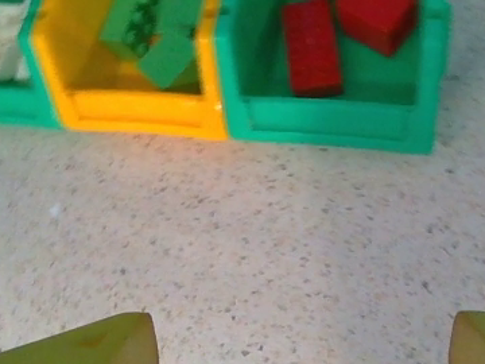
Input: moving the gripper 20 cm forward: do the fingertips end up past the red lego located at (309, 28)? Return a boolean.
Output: false
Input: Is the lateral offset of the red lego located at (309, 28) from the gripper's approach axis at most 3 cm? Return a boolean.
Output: true
